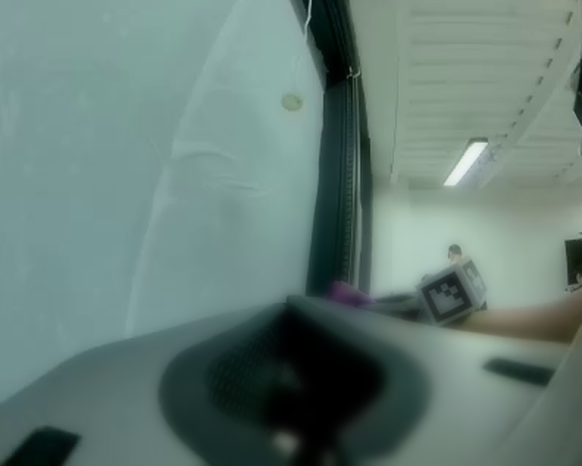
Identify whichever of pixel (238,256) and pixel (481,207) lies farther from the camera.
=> pixel (481,207)
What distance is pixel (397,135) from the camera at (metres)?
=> about 2.25m
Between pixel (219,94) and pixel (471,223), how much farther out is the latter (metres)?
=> about 2.91m
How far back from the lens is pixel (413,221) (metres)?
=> about 3.27m
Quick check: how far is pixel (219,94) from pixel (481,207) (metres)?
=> about 4.41m
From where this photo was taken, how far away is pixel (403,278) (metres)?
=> about 3.05m
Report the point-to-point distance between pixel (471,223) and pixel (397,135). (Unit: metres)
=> about 2.17m
